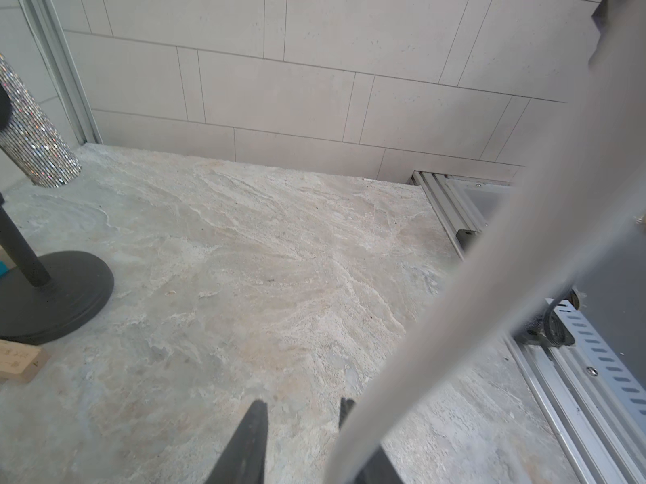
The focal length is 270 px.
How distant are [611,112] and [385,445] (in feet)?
0.815

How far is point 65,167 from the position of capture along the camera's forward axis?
22.2 centimetres

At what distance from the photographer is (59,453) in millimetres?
183

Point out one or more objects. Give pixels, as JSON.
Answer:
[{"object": "cord", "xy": [516, 251]}]

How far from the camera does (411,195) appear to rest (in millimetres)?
570

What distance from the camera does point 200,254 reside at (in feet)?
1.164

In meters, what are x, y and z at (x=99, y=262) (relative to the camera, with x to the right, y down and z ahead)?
(-0.262, 0.023, 0.300)

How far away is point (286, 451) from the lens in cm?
21.3

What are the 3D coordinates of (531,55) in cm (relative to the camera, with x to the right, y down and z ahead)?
(37.7, -31.7, 53.6)

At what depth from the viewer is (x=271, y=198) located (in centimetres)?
48.0

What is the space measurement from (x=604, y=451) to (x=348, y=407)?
30.8cm

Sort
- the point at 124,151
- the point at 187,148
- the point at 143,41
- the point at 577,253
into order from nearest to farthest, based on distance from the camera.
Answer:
the point at 577,253 < the point at 143,41 < the point at 124,151 < the point at 187,148

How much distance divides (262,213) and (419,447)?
1.141 feet

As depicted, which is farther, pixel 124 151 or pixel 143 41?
pixel 124 151

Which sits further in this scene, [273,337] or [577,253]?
[273,337]

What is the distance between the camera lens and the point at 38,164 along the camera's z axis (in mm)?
206

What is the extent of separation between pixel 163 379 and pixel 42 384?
0.099 m

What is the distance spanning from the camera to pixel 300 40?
49.6 cm
